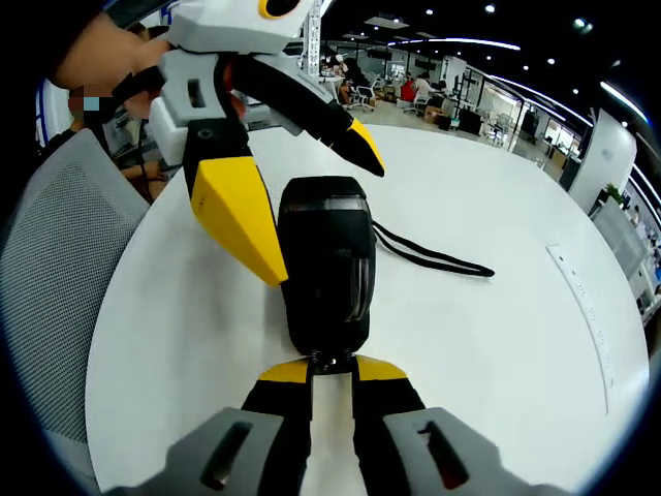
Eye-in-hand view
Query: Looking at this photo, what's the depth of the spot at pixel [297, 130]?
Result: 14.0 cm
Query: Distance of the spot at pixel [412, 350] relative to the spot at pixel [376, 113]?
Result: 444.2 cm
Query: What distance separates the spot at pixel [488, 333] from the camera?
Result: 13.3 cm
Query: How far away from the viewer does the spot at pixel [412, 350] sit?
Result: 12.8 cm
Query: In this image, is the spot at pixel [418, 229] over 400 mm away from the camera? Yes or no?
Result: No
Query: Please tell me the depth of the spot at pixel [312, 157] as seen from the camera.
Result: 31.1 cm
